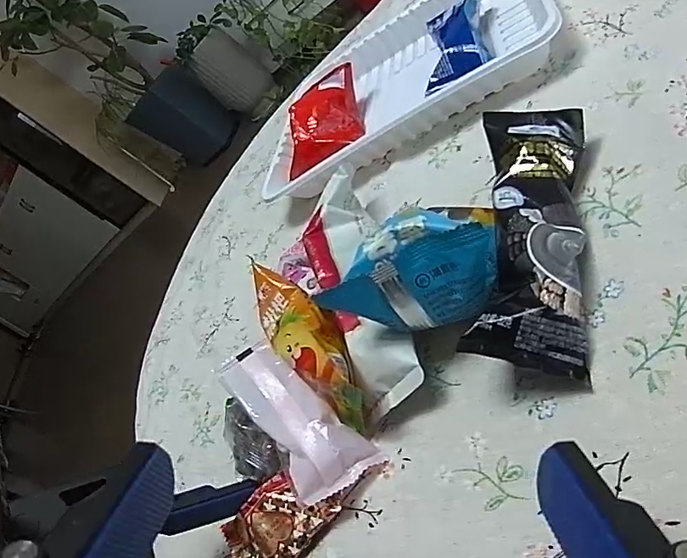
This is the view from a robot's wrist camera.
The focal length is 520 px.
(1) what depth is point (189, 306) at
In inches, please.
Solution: 20.0in
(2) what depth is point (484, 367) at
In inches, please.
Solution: 8.1in
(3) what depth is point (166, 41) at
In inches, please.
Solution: 90.2in
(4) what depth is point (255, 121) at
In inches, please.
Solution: 96.4in
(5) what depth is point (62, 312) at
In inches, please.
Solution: 151.1in
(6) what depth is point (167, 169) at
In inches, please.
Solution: 116.3in
